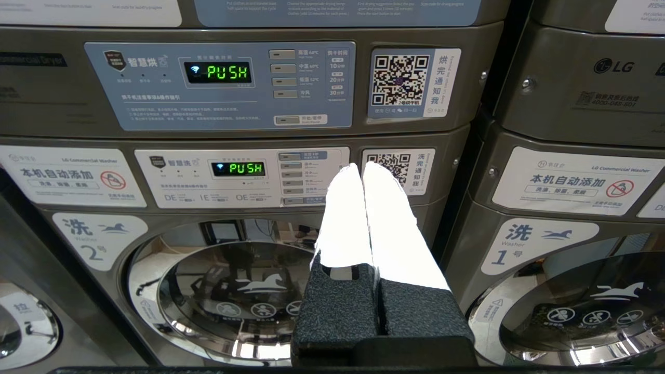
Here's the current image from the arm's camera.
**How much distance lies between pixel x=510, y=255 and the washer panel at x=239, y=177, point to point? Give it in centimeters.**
47.8 centimeters

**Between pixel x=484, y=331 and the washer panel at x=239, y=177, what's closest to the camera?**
The washer panel at x=239, y=177

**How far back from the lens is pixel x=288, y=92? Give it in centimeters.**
38.6 centimeters

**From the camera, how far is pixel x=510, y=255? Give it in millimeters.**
591 millimeters

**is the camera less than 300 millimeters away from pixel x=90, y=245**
Nope

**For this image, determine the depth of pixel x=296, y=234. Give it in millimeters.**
561 millimeters

